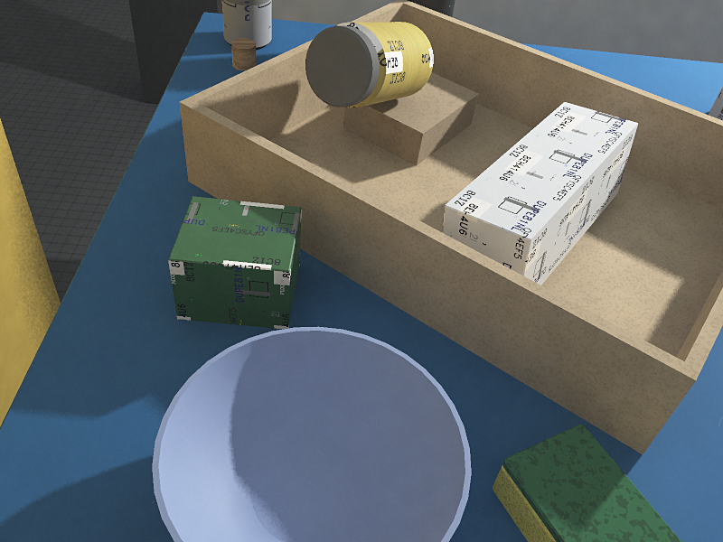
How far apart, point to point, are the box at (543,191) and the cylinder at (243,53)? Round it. Just about 15 in.
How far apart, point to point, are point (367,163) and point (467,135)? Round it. Just about 5 in.
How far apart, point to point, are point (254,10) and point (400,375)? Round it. Just about 19 in.
